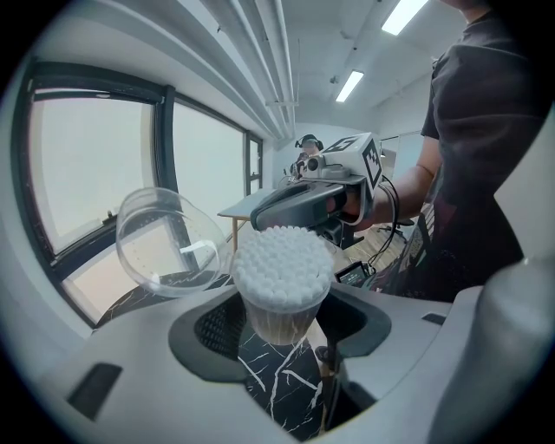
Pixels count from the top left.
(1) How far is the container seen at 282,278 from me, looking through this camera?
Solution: 0.057 meters
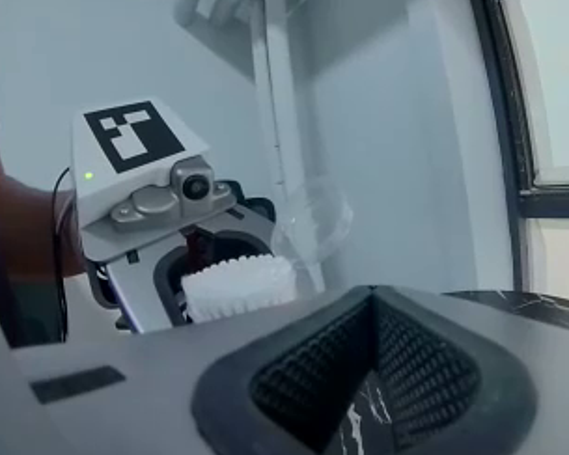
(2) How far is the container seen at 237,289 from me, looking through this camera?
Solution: 0.136 meters
